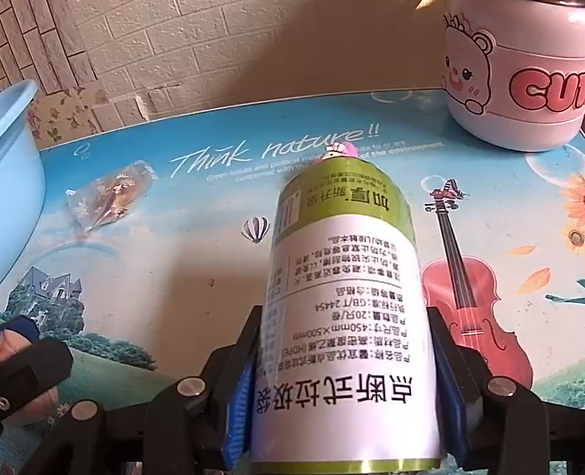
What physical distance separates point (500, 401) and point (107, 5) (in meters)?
0.978

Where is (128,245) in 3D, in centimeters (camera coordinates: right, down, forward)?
(-10.4, 0.6, 22.0)

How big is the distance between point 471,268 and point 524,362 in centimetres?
5.3

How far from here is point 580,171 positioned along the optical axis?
7.20 inches

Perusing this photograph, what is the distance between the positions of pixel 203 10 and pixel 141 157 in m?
0.589

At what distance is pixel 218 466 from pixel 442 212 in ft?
0.538

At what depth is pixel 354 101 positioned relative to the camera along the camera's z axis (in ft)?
0.916

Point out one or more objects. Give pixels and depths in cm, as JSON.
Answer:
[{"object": "snack bag", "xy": [111, 195], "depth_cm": 23.7}, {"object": "roll", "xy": [344, 323], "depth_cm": 8.3}, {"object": "pink bottle", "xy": [522, 54], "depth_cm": 15.3}]

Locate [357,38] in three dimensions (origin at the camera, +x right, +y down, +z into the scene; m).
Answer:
(0.129, -0.422, 0.708)

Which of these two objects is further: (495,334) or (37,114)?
(37,114)

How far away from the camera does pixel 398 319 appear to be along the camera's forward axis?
86mm

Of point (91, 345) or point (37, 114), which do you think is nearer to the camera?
point (91, 345)

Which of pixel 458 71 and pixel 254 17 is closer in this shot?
pixel 458 71

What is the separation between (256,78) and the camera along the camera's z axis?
2.675 feet

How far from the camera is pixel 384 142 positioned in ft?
0.776

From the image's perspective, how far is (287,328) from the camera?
0.089m

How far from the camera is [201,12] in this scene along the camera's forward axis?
69.7 centimetres

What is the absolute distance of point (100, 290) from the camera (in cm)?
20.1
